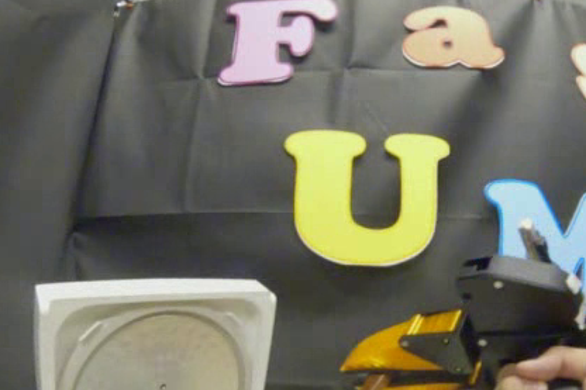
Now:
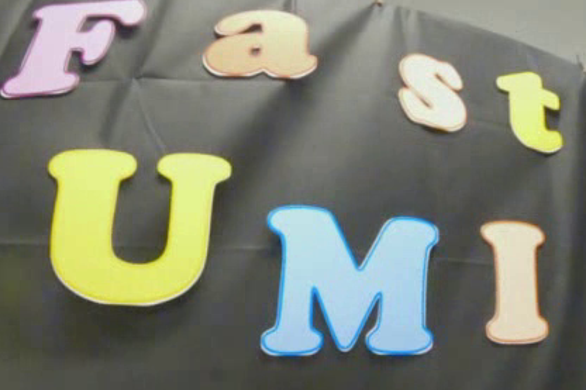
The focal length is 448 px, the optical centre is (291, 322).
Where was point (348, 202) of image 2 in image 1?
[551, 177]
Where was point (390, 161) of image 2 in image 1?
[580, 140]
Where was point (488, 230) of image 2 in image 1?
out of view
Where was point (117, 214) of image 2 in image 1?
[353, 187]
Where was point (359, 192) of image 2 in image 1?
[559, 168]
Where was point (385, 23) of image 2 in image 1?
[548, 16]
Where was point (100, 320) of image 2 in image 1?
[337, 281]
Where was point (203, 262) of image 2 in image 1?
[433, 228]
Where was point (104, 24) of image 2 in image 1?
[302, 20]
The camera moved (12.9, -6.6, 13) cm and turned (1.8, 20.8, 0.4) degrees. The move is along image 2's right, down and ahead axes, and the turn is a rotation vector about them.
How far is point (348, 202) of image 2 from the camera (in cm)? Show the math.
In image 1: (551, 177)
Lens distortion: too large to triangulate
Estimated depth ≈ 87.2 cm
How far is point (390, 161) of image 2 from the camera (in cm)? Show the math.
In image 1: (580, 140)
Lens distortion: too large to triangulate
Estimated depth ≈ 88.3 cm
